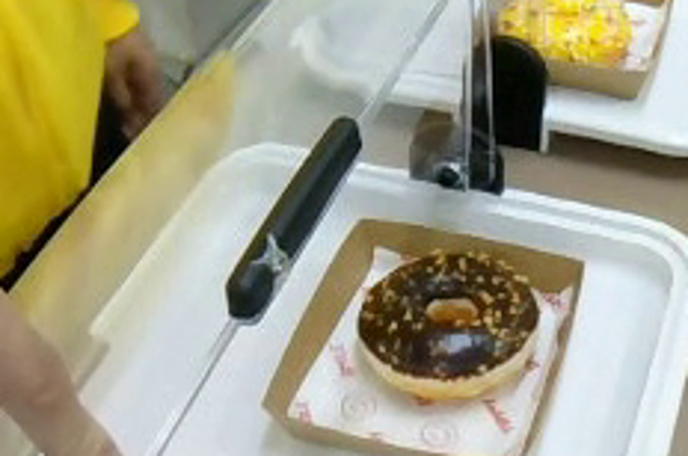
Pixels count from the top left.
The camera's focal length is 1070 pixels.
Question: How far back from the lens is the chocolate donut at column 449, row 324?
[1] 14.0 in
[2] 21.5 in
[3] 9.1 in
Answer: [2]

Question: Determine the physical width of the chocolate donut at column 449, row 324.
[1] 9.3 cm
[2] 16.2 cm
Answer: [1]

